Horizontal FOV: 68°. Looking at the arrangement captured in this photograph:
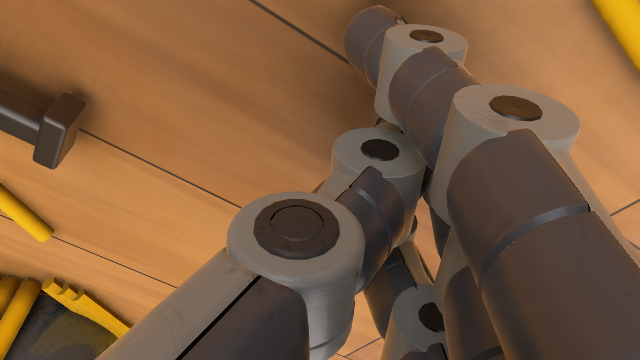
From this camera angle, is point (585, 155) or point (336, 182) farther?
point (585, 155)

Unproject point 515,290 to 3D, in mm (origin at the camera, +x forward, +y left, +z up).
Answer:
(62, -25, -14)

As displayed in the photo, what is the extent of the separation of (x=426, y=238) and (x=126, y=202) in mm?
154

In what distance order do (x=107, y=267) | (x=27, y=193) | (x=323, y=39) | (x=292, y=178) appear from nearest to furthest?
1. (x=323, y=39)
2. (x=292, y=178)
3. (x=27, y=193)
4. (x=107, y=267)

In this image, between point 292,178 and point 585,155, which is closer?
point 585,155

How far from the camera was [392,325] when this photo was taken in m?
0.12

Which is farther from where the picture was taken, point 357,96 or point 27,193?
point 27,193

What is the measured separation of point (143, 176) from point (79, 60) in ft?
0.21

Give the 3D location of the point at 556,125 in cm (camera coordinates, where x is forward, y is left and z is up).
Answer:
(8.4, -4.2, 1.0)

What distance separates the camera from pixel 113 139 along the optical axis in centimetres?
21.4

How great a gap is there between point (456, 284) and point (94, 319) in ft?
1.00

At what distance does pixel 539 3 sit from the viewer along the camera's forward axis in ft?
0.48

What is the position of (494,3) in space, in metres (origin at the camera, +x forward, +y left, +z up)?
(0.148, -0.054, 0.055)

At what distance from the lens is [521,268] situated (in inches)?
2.44

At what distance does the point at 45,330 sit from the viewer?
311 mm

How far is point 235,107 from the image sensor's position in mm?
191

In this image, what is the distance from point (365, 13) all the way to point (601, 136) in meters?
0.10

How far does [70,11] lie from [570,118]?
0.545ft

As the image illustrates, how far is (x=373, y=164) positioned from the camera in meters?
0.12

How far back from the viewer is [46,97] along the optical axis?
0.20 meters

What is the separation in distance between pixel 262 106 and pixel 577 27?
11.3cm

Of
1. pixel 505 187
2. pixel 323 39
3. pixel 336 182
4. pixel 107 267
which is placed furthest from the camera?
pixel 107 267

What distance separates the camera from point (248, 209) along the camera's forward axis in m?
0.10
